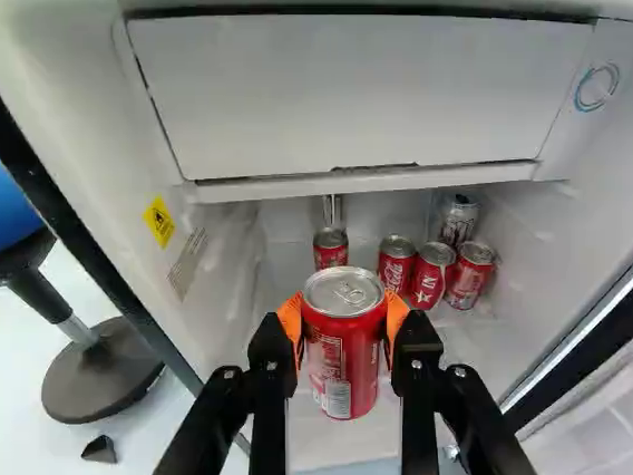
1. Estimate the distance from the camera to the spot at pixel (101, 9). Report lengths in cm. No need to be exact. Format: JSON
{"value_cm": 16}
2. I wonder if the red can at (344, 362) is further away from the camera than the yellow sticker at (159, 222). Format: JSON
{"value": false}
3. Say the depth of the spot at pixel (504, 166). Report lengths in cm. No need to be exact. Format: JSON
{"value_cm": 25}
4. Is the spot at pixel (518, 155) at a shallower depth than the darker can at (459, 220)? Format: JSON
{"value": true}
